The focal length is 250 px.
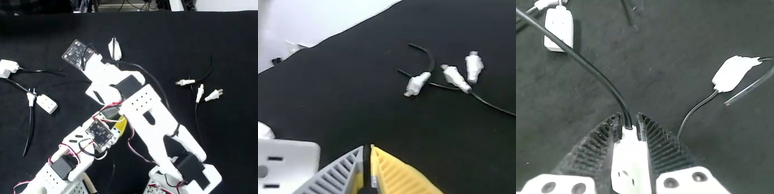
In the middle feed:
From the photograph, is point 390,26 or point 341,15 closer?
point 390,26

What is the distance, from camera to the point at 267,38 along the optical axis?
154.1 cm

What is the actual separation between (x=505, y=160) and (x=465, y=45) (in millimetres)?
235

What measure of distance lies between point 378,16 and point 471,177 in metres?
0.45

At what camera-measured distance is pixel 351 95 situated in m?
0.36

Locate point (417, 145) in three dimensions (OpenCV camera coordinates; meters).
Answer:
(0.033, 0.052, 0.272)

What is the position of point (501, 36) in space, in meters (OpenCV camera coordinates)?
(0.192, -0.100, 0.440)

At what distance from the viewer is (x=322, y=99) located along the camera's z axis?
1.187ft

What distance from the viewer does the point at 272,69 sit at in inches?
17.98

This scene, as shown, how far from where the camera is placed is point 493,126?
0.28 meters

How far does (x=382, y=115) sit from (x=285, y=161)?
0.657ft

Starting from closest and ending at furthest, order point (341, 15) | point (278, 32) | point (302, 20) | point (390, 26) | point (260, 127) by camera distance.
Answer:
point (260, 127) < point (390, 26) < point (341, 15) < point (302, 20) < point (278, 32)

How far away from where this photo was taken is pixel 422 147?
0.884 ft

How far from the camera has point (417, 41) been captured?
0.47 metres

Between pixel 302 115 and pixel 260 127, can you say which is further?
pixel 302 115

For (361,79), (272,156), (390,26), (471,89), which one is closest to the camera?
(272,156)

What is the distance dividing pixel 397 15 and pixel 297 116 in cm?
35.0

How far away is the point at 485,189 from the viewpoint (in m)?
0.22

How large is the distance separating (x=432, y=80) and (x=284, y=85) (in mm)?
233

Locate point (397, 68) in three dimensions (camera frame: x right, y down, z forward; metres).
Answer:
(0.016, -0.045, 0.404)

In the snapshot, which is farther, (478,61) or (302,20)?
(302,20)

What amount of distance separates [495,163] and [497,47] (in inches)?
9.12

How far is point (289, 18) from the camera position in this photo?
4.248ft
